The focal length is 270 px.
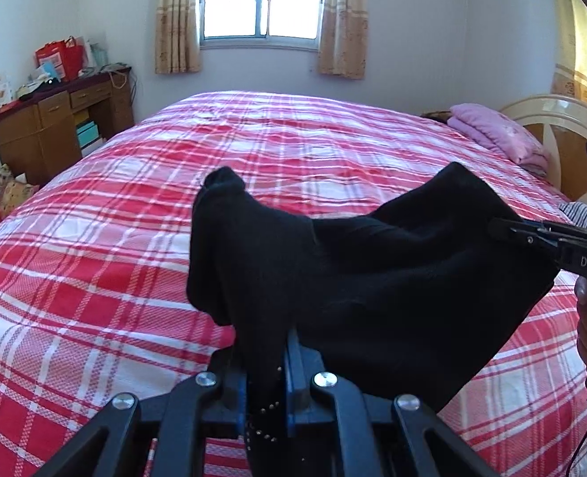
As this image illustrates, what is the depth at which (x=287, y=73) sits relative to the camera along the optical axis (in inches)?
74.27

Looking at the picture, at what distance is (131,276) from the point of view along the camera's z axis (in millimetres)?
218

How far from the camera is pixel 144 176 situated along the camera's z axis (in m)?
0.370

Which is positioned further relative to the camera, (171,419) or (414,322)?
(414,322)

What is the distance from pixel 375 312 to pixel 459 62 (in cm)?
267.1

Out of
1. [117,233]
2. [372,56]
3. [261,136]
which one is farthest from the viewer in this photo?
[372,56]

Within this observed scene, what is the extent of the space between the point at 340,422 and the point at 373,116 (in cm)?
115.9

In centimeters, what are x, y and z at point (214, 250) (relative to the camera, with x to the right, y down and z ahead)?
(-3.5, 0.5, 11.7)

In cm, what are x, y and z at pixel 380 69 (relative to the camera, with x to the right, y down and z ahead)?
(73.4, -137.4, 183.1)

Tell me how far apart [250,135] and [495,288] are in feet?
1.855

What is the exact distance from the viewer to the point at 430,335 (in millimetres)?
149

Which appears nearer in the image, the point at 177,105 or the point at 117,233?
the point at 117,233

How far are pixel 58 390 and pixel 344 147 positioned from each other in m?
0.643

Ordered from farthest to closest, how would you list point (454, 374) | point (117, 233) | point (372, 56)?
point (372, 56), point (117, 233), point (454, 374)

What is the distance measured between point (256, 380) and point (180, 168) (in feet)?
1.312

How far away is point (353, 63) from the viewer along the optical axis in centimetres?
173.7

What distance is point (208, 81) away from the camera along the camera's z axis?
1.889 m

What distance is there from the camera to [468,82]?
1721 millimetres

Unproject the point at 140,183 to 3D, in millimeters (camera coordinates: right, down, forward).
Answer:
(-223, -85, 351)

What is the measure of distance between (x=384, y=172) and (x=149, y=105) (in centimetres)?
226.4

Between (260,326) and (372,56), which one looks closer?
(260,326)

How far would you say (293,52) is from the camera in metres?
1.786

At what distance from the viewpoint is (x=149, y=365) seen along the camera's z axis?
15.6 centimetres
